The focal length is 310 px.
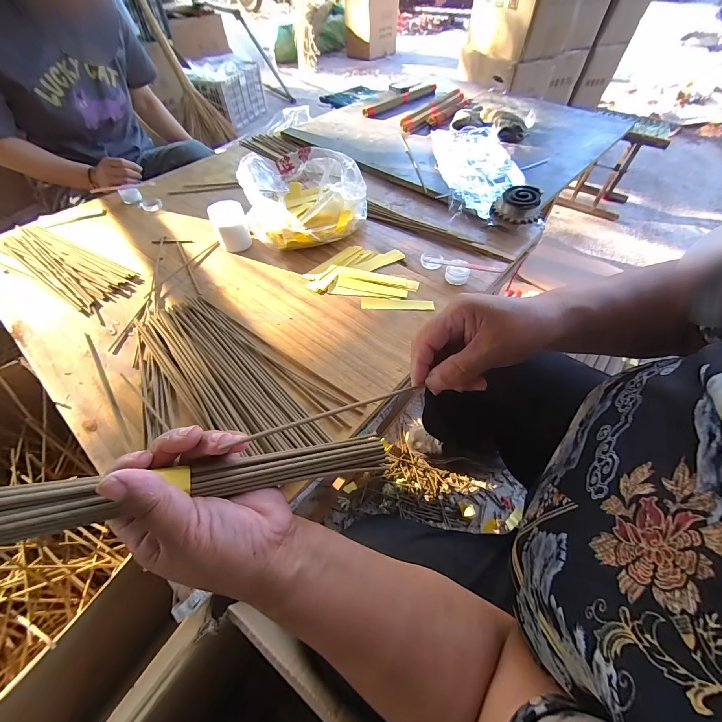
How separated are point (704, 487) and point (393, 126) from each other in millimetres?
967

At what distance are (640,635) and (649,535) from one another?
44 millimetres

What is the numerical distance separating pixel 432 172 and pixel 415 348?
0.606 meters

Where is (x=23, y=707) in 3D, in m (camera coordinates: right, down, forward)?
(-0.296, 0.303, 0.271)

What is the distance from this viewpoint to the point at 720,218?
1367mm

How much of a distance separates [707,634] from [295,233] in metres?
0.564

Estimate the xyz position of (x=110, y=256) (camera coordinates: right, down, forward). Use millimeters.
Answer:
(-444, -185, 547)

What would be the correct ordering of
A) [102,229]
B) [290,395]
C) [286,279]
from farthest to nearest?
[102,229]
[286,279]
[290,395]

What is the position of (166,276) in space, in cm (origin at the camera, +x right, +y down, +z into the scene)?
(-32.3, -14.0, 51.4)

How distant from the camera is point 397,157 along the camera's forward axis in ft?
2.339

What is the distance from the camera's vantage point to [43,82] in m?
0.697

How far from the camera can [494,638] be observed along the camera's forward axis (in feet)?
0.721

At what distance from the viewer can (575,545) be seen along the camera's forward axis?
0.593 feet

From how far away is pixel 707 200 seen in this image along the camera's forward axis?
1.433 metres

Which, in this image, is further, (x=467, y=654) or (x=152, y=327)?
(x=152, y=327)

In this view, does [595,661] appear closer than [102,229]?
Yes

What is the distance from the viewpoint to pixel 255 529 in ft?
0.603

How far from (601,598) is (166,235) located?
732 millimetres

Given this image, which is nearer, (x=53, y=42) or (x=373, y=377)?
(x=373, y=377)

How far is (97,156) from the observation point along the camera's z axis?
83.8 centimetres

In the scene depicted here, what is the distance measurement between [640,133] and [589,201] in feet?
0.916

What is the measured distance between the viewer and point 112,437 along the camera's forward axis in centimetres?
35.2

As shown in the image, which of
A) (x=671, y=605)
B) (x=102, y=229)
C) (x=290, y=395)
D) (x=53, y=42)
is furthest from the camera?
(x=53, y=42)
